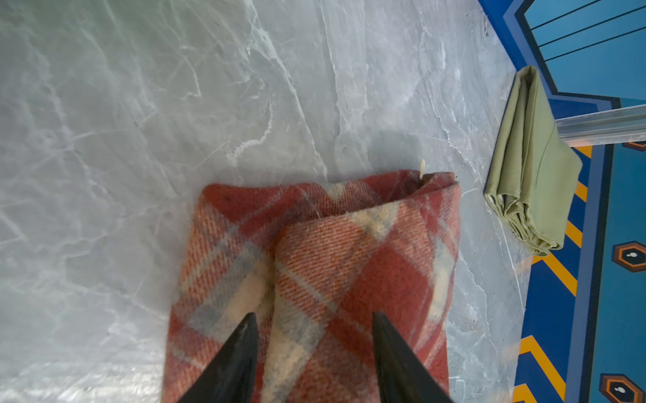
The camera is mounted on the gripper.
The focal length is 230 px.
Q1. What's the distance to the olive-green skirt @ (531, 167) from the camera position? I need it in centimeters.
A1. Roughly 29.3cm from the viewpoint.

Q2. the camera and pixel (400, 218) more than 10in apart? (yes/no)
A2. No

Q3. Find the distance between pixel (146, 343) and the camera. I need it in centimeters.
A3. It's roughly 10.7cm from the lens.

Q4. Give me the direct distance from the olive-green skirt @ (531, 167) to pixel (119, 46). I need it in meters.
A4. roughly 0.414m

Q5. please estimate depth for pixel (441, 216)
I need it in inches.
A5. 5.6in or so.

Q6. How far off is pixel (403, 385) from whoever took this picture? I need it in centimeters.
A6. 6.3cm.

